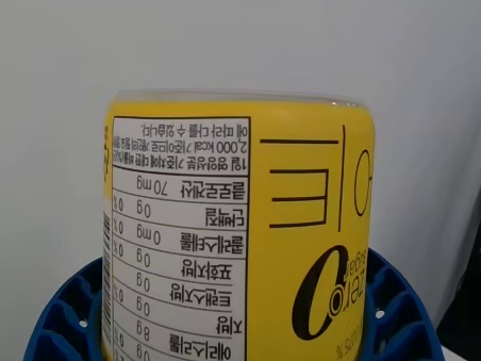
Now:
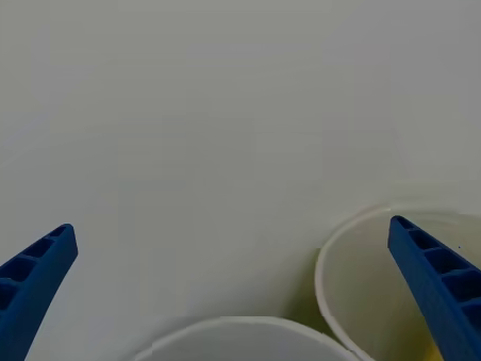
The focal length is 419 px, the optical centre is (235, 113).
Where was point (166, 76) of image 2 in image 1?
out of view
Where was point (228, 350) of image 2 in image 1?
out of view
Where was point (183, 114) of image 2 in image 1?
out of view
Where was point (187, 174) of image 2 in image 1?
out of view
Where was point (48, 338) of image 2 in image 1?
out of view
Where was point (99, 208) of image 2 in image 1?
out of view
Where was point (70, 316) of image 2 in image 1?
out of view
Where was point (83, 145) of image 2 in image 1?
out of view
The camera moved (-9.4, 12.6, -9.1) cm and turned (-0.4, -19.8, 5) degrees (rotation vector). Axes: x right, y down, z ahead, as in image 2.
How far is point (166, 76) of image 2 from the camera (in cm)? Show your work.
Same point in image 1: out of view, so can't triangulate
Depth by eye ≈ 27.7 cm
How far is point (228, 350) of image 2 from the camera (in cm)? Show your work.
Same point in image 1: out of view, so can't triangulate
Depth by eye ≈ 32.2 cm
